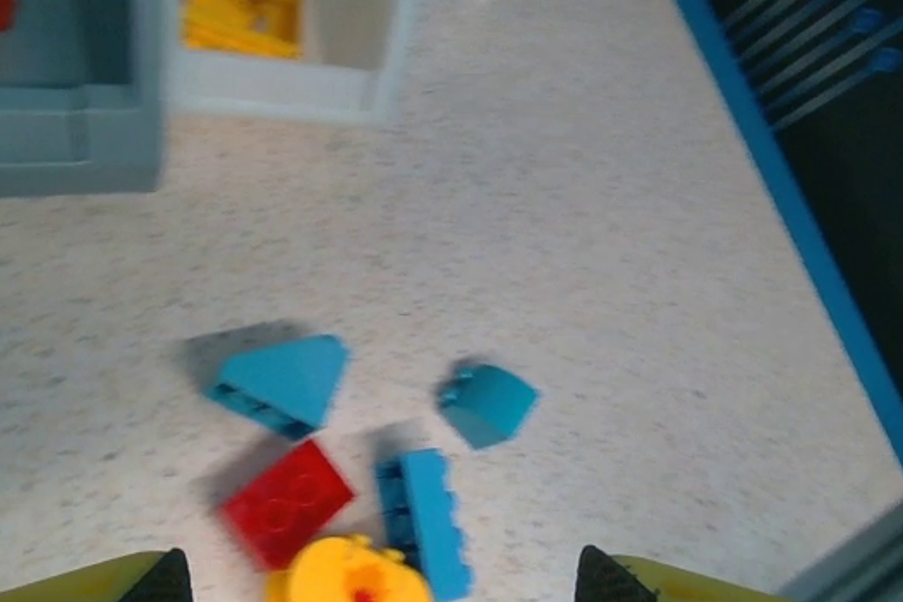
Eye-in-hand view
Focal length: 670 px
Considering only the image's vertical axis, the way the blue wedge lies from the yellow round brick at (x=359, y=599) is up.
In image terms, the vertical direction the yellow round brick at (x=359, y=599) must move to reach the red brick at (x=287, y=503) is up.
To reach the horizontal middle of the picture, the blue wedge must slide right.
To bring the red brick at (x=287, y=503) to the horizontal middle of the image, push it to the right.
